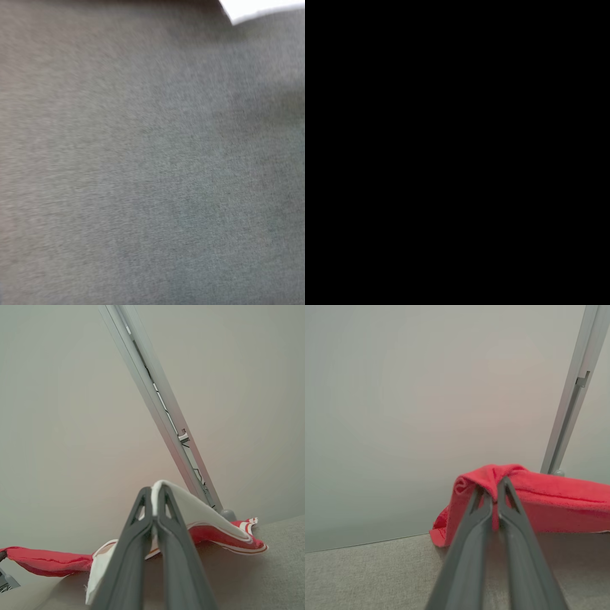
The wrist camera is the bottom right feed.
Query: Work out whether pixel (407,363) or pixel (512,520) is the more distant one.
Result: Farther: pixel (407,363)
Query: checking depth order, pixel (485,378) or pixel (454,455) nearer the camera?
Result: Pixel (485,378) is in front.
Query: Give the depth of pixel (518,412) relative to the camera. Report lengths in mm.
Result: I'd estimate 426 mm.
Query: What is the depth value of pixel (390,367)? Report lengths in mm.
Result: 358 mm or so.
